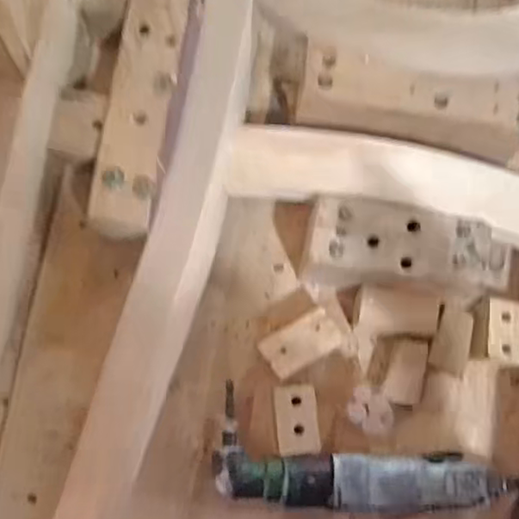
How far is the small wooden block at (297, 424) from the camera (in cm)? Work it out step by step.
Endpoints: (293, 384), (300, 455)
Actual size ≈ 6.1 cm
Size in pixels = √((300 − 293)² + (455 − 384)²) = 71 px
Focal length ≈ 620 px
Distance from the camera = focal length × actual size ÷ size in pixels = 620 × 6.1 ÷ 71 = 53.3 cm
